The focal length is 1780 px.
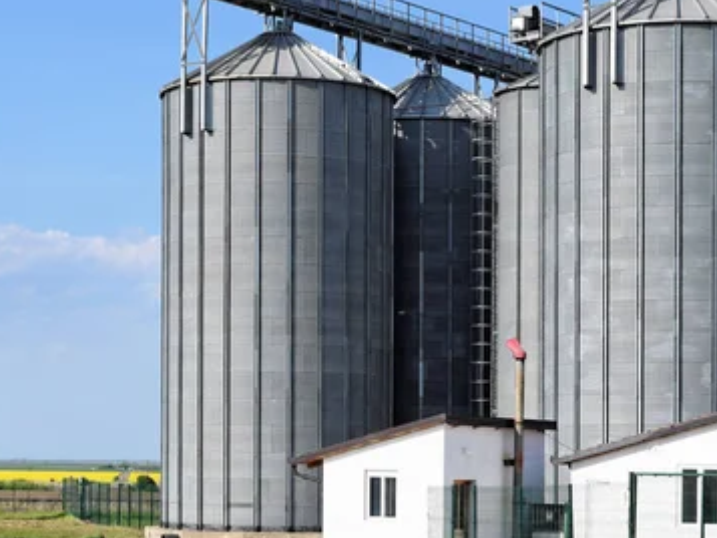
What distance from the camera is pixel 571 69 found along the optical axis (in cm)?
5593

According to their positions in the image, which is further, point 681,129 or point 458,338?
point 458,338

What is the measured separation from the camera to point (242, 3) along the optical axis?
6437 cm

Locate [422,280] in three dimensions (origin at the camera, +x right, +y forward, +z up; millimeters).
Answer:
(2503, 69478, -429)

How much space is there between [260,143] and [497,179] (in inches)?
396

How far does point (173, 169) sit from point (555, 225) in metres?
14.6

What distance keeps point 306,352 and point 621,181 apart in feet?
42.9

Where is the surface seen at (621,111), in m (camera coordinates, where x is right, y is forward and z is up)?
(8.01, 54.24, 4.80)

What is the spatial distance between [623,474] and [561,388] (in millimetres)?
7351

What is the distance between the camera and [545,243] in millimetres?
57004

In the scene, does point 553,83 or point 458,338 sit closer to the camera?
point 553,83

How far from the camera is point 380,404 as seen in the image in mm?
63063

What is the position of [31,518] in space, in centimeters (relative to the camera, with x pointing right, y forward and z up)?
(-1440, 7838, -1100)

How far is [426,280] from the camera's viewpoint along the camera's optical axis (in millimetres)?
69418

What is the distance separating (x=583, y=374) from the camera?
54.8 metres

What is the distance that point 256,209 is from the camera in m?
60.9

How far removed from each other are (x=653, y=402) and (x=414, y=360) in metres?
17.1

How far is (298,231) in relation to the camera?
60991 mm

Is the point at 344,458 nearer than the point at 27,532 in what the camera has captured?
Yes

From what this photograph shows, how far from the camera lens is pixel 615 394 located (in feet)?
177

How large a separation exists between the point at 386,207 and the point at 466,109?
8.98 metres
